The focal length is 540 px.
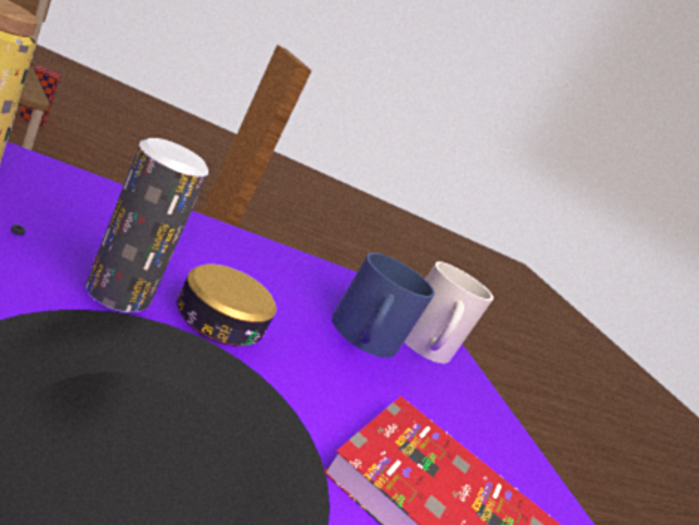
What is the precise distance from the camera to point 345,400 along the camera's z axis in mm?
483

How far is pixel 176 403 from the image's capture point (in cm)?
36.6

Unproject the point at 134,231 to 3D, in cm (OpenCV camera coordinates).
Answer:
(-15.9, -2.3, 39.8)

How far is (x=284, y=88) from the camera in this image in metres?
2.120

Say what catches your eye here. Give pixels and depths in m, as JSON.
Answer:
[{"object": "plate", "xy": [100, 476], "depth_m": 0.289}, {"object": "mug", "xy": [445, 310], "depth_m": 0.632}, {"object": "can", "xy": [146, 225], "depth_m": 0.397}]

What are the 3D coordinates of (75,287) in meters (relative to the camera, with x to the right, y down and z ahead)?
(-0.219, 0.020, 0.428)

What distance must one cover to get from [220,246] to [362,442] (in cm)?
32.1

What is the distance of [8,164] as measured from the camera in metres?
0.549

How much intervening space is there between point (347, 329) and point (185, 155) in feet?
0.868

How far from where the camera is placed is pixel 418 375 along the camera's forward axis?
60.1 centimetres

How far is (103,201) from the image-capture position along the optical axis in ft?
1.914

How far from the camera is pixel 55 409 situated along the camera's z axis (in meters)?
0.312

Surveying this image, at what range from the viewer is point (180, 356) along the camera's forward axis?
0.400 metres
